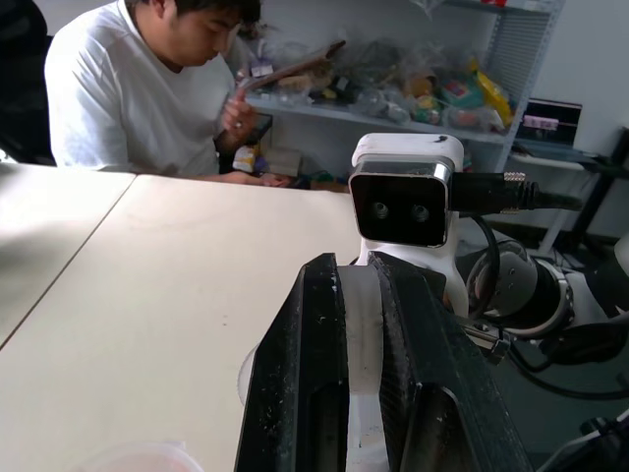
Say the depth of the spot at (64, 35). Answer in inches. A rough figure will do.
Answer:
I'd say 28in.
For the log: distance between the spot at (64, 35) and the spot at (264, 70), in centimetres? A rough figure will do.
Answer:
Around 92cm.
